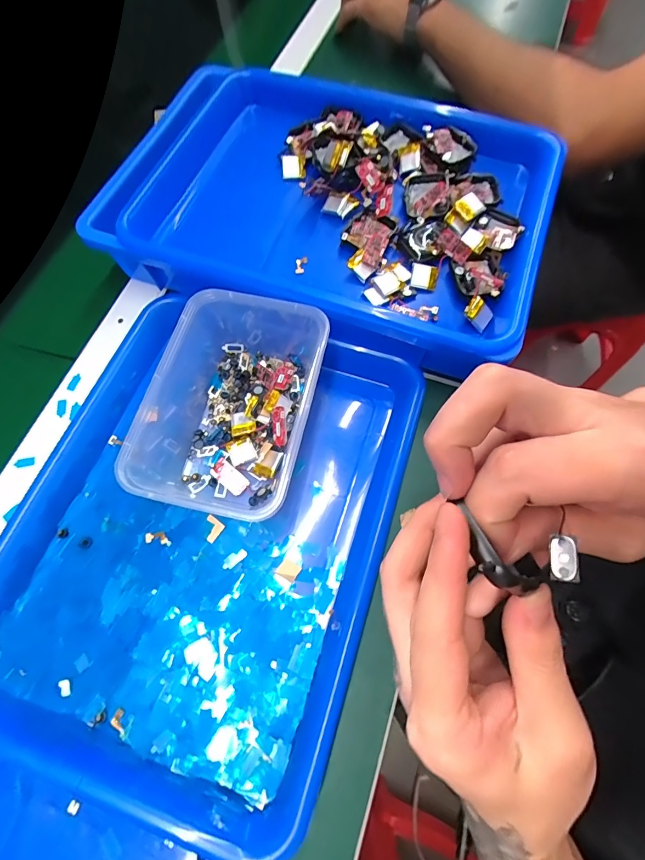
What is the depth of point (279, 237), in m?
0.338
